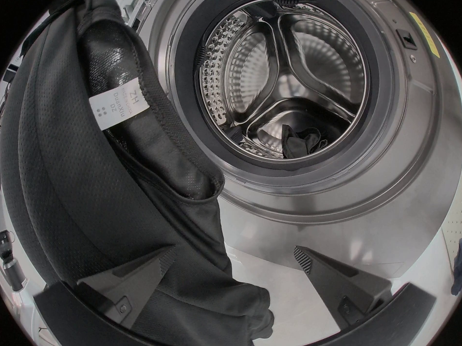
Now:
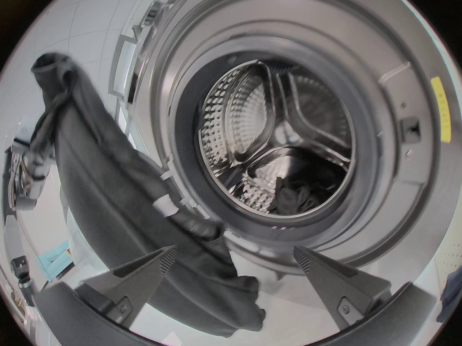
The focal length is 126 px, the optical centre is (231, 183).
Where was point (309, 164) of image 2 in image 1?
[315, 118]
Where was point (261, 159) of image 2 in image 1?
[263, 116]
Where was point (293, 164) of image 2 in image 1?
[299, 118]
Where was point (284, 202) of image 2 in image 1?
[293, 150]
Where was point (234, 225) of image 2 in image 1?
[240, 168]
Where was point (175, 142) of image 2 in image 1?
[174, 74]
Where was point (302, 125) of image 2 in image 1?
[308, 78]
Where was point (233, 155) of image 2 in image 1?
[232, 116]
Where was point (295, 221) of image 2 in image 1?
[309, 160]
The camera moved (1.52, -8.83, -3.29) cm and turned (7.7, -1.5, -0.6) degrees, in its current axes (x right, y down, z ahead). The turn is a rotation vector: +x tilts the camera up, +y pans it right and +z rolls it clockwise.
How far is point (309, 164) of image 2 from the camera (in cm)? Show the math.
Match in image 1: (315, 118)
Lens distortion: too large to triangulate
Depth ≈ 37.0 cm
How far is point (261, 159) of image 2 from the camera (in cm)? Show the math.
Match in image 1: (263, 116)
Lens distortion: too large to triangulate
Depth ≈ 46.8 cm
